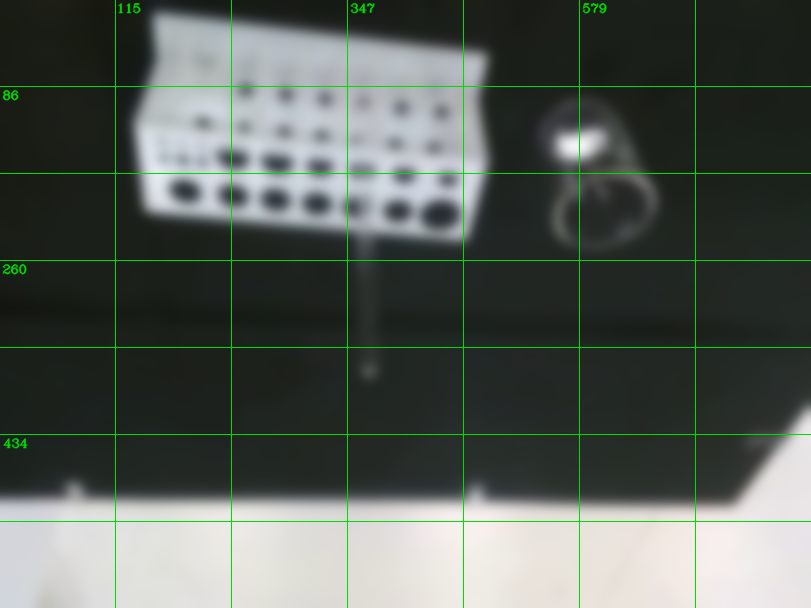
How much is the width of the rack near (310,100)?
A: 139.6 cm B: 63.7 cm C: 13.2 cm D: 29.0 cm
C
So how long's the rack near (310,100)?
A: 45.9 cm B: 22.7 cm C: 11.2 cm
B
